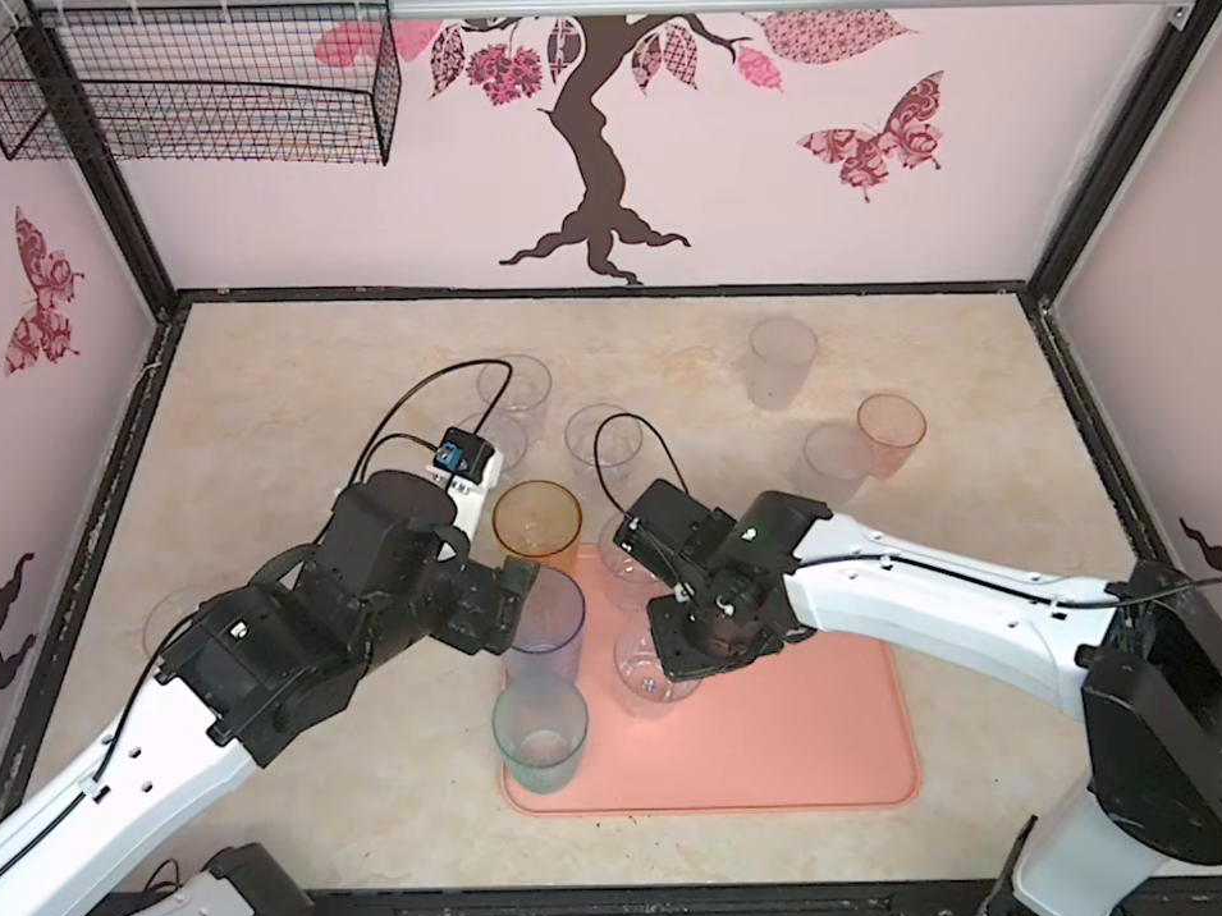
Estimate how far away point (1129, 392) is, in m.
1.17
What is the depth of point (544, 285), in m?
1.25
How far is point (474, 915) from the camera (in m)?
0.79
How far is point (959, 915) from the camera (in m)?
0.77
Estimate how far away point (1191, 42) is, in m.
0.97
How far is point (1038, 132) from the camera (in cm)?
113.2
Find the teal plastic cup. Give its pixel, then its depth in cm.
(539, 727), 85.7 cm
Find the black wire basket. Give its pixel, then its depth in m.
(108, 63), 0.962 m
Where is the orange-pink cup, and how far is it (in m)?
(883, 418), 1.015 m
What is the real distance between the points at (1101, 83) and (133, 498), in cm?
120.6
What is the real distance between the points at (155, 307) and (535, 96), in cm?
58.8
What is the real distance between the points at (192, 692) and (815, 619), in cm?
36.8
